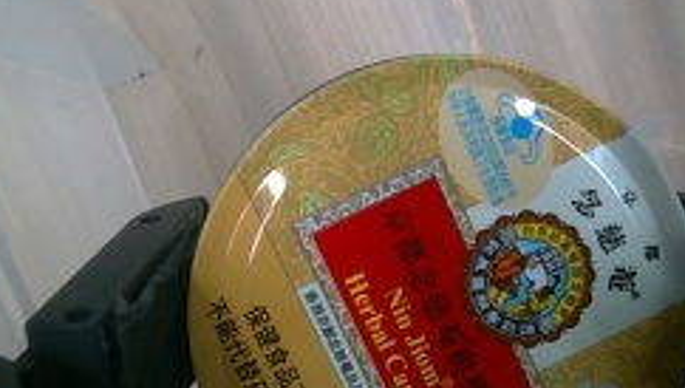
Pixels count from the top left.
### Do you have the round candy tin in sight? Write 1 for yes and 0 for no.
1

